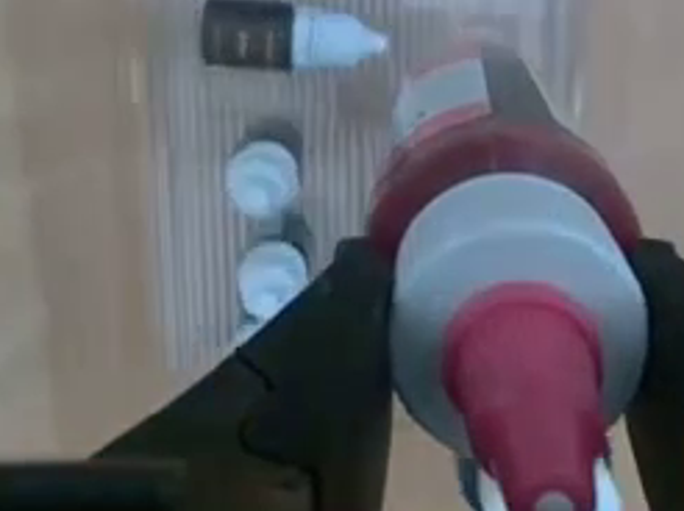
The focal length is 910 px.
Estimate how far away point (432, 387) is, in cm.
9.1
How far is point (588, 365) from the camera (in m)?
0.084
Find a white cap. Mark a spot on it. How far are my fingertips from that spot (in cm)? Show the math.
Where the fingertips would meet: at (499, 311), depth ≈ 10.9 cm
White cap: at (262, 184), depth ≈ 22.3 cm
Ahead = object depth − fingertip depth = 22.3 − 10.9 = 11.4 cm
Right of the fingertips ≈ -4.7 cm
Down from the fingertips ≈ -1.2 cm
Total distance = √(ahead² + right² + down²) = √(11.4² + (-4.7)² + (-1.2)²) = 12.4 cm
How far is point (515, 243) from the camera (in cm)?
9.0
